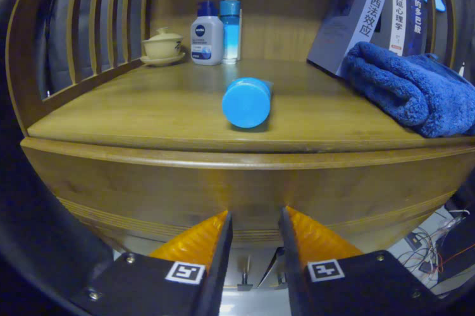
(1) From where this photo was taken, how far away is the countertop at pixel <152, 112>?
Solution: The camera sees the countertop at pixel <152, 112> at a depth of 153 millimetres.
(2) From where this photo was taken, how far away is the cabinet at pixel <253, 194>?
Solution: The camera sees the cabinet at pixel <253, 194> at a depth of 130 millimetres.
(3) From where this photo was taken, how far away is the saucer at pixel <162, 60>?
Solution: The camera sees the saucer at pixel <162, 60> at a depth of 320 millimetres.
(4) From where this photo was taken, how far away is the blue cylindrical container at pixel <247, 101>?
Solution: The camera sees the blue cylindrical container at pixel <247, 101> at a depth of 124 millimetres.
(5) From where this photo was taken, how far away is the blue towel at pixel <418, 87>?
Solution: The camera sees the blue towel at pixel <418, 87> at a depth of 134 millimetres.
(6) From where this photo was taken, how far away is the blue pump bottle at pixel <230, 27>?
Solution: The camera sees the blue pump bottle at pixel <230, 27> at a depth of 326 millimetres.
